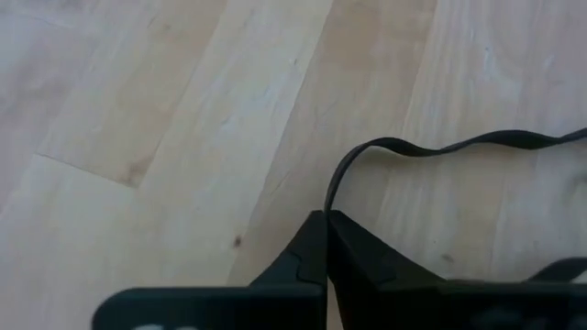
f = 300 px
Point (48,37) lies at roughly 5.1 inches from the camera.
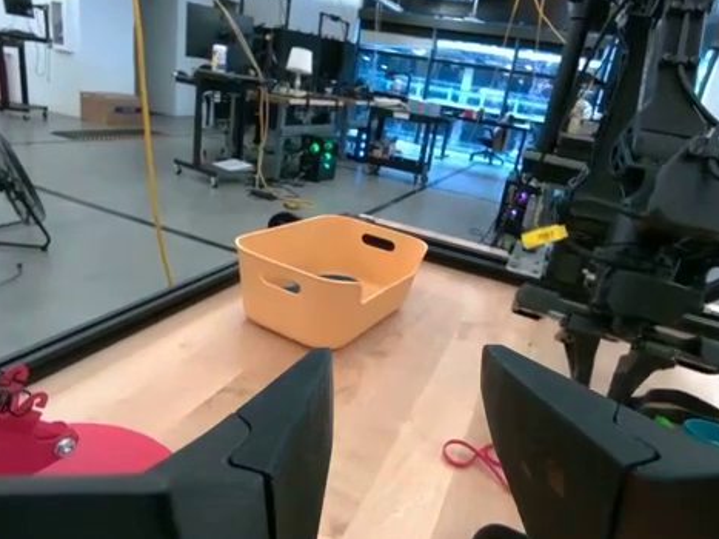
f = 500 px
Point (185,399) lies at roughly 14.4 inches from the camera.
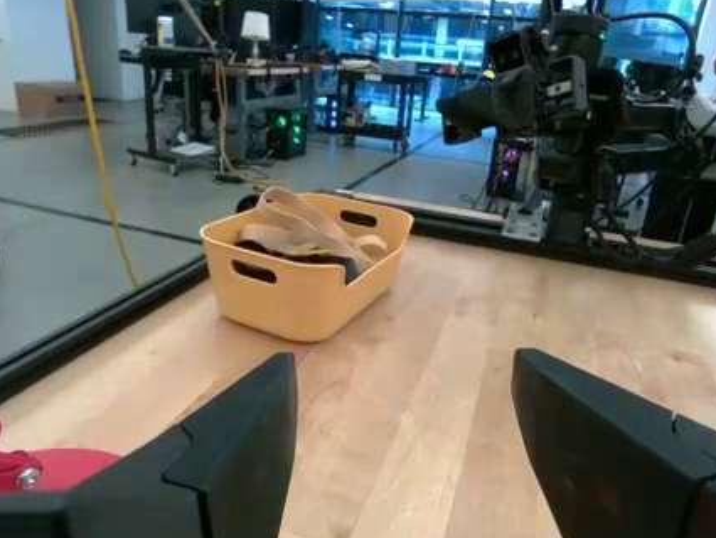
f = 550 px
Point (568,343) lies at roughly 19.6 inches from the camera.
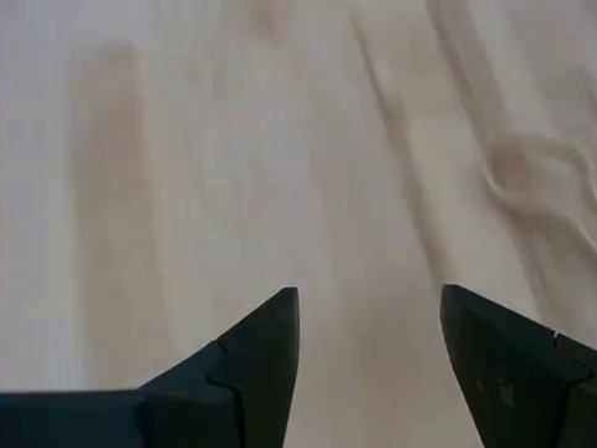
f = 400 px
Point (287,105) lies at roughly 9.5 inches from the camera.
